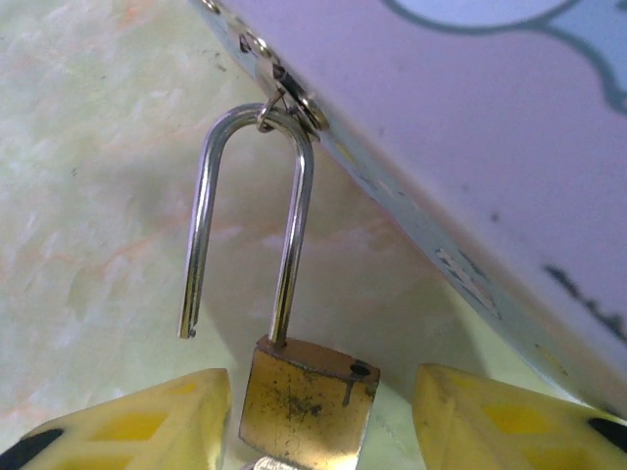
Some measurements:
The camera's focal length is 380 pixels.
Which is nearer to the fingers' tips: the brass padlock at (310, 392) or the shackle at (260, 115)?
Answer: The brass padlock is nearer.
